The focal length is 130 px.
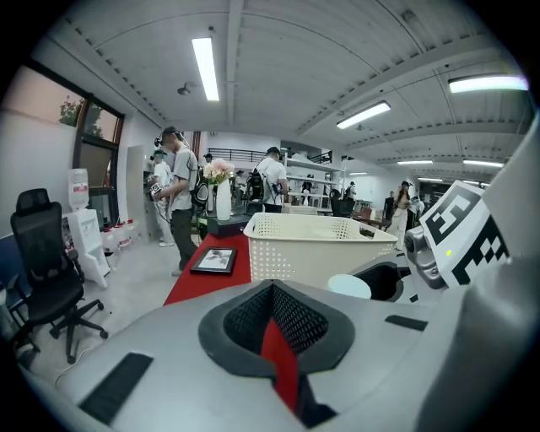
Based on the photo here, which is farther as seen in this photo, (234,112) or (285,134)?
(285,134)

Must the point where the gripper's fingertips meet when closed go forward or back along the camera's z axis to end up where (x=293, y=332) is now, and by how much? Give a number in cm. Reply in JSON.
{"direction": "back", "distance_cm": 4.2}

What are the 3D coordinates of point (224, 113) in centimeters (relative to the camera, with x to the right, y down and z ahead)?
(-109.2, -249.5, 244.7)

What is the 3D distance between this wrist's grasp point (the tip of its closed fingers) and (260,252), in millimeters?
111

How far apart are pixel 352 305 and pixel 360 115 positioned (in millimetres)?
2738

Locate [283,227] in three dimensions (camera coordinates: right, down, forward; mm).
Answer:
(47, 34, 451)

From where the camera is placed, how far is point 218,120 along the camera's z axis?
2.72 metres

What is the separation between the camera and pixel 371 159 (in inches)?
148.36

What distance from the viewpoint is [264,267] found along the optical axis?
0.23 meters

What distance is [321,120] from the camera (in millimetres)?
2245

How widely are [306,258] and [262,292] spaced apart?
5.88 inches

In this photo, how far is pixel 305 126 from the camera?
282.2cm

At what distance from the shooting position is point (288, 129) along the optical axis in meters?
3.16

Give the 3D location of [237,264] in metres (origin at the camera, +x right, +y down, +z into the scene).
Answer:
(-0.098, 0.142, 0.368)

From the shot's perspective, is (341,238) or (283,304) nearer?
(283,304)

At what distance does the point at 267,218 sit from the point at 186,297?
0.33 metres

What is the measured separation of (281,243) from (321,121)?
10.457 ft

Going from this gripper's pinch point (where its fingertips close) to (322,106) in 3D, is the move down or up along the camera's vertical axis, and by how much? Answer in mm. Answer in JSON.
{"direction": "up", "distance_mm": 2296}

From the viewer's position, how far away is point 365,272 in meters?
0.14

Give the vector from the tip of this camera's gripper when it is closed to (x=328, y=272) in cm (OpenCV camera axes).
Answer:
(10.9, 5.5, 11.9)

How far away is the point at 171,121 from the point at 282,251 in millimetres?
4267

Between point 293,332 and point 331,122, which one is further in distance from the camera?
point 331,122

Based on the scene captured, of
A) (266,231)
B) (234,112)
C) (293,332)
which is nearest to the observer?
(293,332)

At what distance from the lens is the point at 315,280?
0.23 meters

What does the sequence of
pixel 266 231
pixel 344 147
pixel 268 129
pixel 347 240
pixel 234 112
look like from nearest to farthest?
1. pixel 347 240
2. pixel 266 231
3. pixel 234 112
4. pixel 268 129
5. pixel 344 147

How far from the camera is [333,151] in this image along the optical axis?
3508mm

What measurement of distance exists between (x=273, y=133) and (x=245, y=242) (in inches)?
140.31
